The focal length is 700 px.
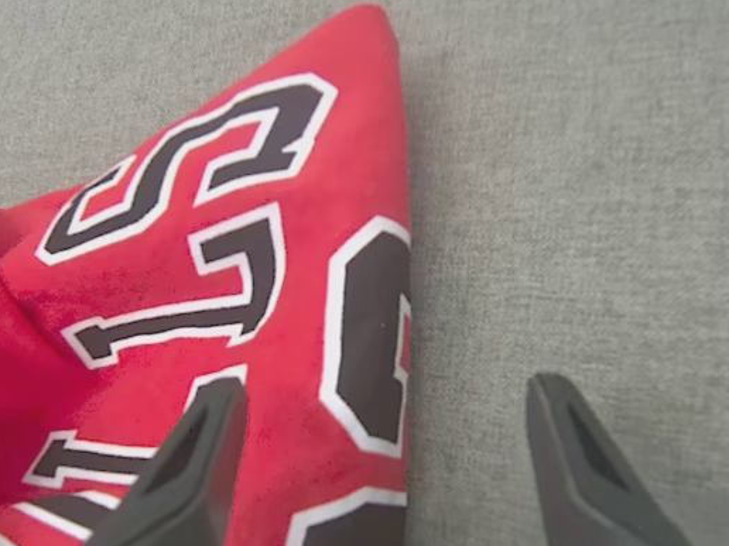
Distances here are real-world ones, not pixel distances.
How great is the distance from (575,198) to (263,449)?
0.068 metres

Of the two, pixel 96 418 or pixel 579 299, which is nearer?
pixel 579 299

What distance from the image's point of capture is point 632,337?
0.113m

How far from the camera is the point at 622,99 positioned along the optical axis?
0.124 m

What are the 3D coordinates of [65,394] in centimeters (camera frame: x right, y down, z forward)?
(-6.4, 2.6, 15.1)

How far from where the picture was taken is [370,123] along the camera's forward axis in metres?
0.125

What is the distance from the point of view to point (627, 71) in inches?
4.90

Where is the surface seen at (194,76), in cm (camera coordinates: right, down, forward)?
(-4.7, -5.4, 19.4)

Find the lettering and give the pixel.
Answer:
(211, 236)

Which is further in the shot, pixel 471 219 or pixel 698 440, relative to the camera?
pixel 471 219

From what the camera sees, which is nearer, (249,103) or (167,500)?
(167,500)

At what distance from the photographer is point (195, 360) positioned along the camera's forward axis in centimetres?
13.6

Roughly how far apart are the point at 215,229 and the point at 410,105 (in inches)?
1.98

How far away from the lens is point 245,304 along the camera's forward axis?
0.427 feet

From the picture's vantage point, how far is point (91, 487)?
0.137 metres

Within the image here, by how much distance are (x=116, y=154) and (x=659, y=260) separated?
0.152 m

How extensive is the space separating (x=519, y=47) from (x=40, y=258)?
0.352ft

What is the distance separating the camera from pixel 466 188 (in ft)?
0.445
